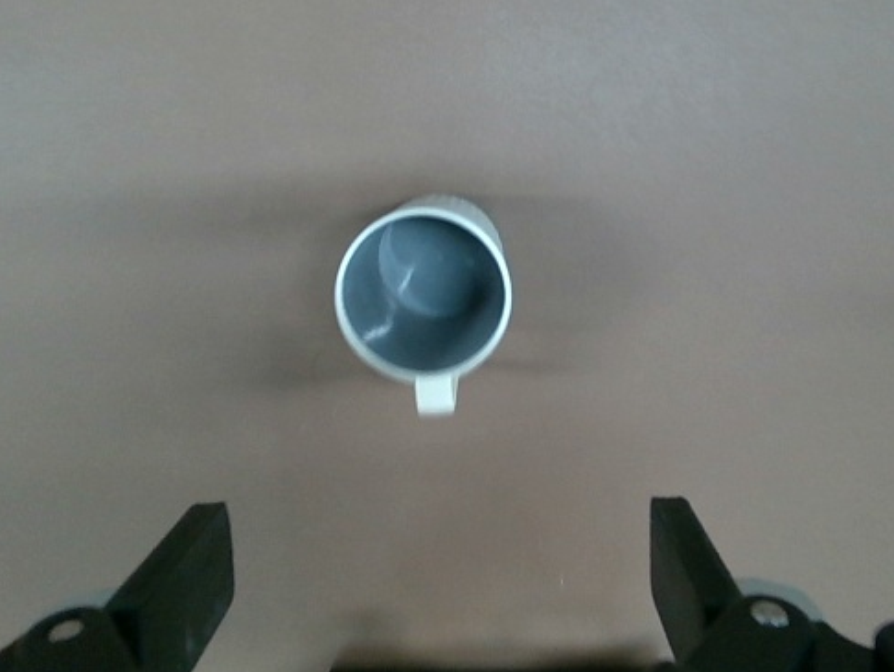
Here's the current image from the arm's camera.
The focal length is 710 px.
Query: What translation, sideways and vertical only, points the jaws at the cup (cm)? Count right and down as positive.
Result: [-2.5, -1.2]
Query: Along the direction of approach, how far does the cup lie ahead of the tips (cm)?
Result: 26.1
